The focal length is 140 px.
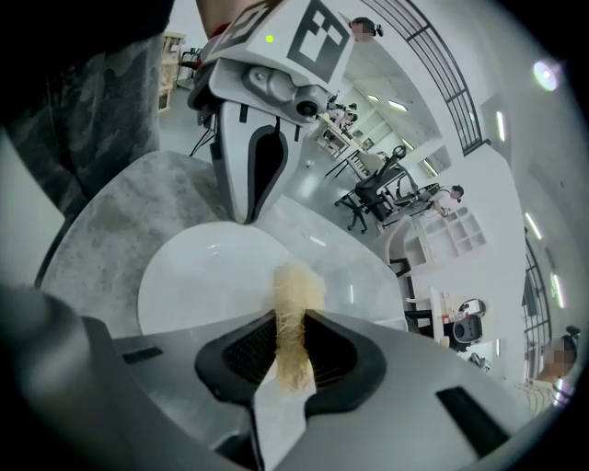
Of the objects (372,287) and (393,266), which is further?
(393,266)

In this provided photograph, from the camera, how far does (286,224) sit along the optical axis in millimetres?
193

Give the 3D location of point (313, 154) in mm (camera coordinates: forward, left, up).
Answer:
(2429, -379, 1631)

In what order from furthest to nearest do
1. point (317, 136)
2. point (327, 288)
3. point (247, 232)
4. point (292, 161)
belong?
point (317, 136) > point (327, 288) > point (247, 232) > point (292, 161)

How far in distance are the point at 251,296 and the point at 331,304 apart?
114 millimetres

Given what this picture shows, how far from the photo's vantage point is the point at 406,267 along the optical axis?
36.05 inches

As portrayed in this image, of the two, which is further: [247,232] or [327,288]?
[327,288]

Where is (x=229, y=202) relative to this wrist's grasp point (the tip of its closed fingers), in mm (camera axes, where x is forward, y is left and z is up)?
(3, 47, 83)

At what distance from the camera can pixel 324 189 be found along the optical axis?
201.2 centimetres

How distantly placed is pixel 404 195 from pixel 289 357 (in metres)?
3.39

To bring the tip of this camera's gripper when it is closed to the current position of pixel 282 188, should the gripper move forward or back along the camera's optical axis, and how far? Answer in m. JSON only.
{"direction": "forward", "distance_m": 0.025}

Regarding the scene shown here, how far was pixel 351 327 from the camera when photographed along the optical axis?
7.1cm

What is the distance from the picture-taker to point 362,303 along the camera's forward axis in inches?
8.60

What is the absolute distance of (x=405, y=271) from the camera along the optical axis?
912mm

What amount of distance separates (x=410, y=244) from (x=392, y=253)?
2.40m

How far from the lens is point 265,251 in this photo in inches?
5.88

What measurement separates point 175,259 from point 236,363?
0.10 m

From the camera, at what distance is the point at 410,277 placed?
2.41 m

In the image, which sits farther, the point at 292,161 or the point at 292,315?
the point at 292,161

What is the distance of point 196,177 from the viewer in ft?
0.47

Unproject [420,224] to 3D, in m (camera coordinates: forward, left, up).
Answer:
(2.399, -2.736, 0.297)

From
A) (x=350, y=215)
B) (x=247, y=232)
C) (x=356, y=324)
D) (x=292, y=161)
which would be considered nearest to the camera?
(x=356, y=324)

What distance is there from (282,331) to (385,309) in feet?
0.93

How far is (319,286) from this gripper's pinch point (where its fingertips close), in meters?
0.04

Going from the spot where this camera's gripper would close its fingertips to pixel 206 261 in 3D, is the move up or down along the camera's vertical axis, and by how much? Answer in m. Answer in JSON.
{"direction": "up", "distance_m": 0.032}

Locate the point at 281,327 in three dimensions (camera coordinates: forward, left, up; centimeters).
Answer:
(9.3, 0.9, -6.6)

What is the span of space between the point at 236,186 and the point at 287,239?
99mm
